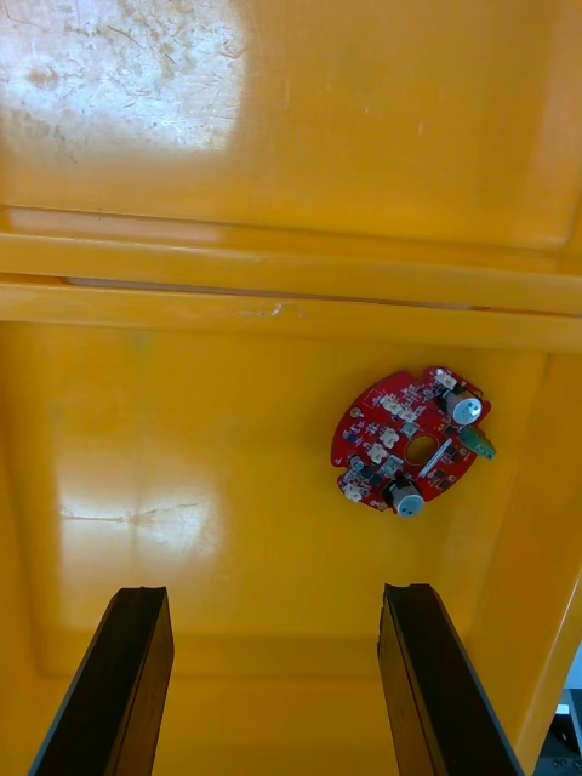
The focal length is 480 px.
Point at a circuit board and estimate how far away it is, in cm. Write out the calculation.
Location: (378, 440)
Edges: (349, 498), (466, 380)
Size in pixels = √((466 − 349)² + (498 − 380)²) = 166 px
Physical size ≈ 9.1 cm
Distance = focal length × physical size ÷ size in pixels = 480 × 9.1 ÷ 166 = 26.3 cm
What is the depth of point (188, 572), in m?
0.303
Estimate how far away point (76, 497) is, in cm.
28.1
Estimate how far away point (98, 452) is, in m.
0.271
